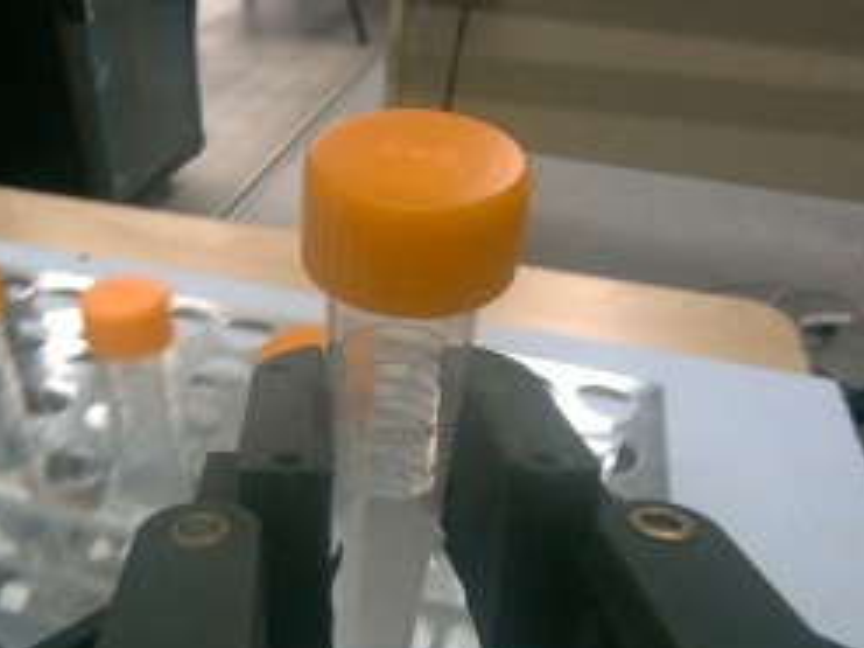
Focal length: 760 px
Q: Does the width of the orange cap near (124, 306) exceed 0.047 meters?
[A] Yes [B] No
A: B
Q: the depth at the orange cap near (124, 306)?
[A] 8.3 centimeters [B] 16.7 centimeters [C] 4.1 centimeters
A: B
